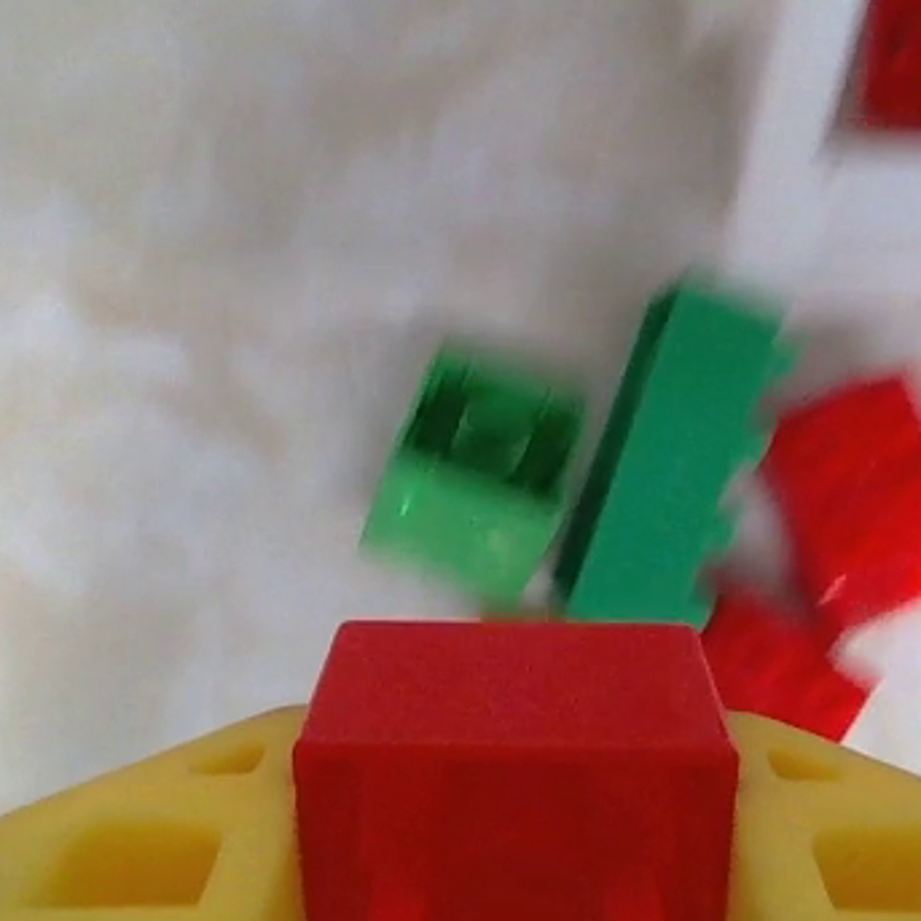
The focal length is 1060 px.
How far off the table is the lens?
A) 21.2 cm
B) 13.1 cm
A) 21.2 cm
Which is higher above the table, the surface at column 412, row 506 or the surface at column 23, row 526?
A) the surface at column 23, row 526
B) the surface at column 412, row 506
B) the surface at column 412, row 506
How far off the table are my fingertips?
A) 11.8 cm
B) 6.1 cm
A) 11.8 cm
